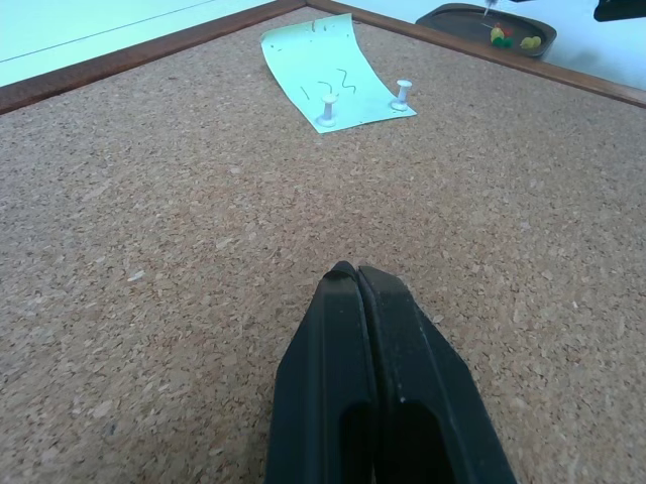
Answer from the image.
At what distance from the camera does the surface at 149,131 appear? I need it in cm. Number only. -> 15.7
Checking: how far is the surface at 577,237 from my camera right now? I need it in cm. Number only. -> 13.4
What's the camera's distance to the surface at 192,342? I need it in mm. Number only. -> 96
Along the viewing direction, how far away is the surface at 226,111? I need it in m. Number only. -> 0.172
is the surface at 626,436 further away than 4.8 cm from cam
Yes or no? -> yes
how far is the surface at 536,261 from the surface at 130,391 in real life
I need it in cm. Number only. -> 11.8
